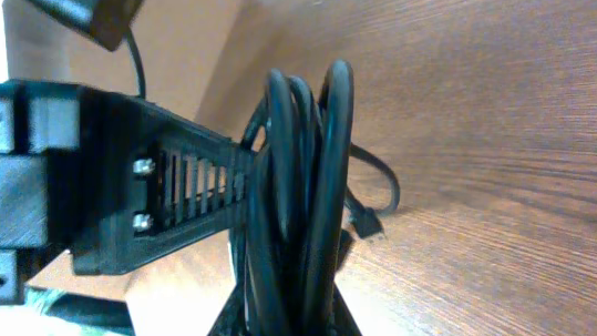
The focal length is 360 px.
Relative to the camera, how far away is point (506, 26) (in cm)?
27.7

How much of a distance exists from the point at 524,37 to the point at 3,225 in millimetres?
314

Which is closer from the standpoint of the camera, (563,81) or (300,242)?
(300,242)

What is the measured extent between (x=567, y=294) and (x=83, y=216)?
22.9 cm

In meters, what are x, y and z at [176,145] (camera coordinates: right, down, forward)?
(-0.046, -0.008, 0.134)

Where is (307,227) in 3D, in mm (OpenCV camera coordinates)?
(2, 13, 78)

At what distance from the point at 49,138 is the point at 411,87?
0.298 m

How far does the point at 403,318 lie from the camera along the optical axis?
0.254 metres

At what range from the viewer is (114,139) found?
12.1 cm

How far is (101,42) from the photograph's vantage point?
14.2 cm

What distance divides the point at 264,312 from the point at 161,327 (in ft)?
2.008

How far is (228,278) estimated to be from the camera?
1.531 feet

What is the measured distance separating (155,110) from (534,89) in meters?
0.238

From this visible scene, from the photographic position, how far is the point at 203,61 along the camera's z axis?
879 millimetres

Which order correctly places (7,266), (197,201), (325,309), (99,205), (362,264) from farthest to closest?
(362,264) > (197,201) > (99,205) > (7,266) > (325,309)

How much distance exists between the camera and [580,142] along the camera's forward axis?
0.210 meters

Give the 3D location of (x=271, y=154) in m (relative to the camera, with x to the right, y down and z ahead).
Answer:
(-0.006, -0.003, 0.082)

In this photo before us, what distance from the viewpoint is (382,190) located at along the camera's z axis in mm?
314

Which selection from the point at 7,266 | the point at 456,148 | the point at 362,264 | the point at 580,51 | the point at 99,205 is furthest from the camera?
the point at 362,264

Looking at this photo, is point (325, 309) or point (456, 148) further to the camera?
point (456, 148)

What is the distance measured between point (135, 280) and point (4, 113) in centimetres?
81.2

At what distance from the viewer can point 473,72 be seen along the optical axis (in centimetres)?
28.6

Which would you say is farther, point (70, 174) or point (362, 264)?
point (362, 264)
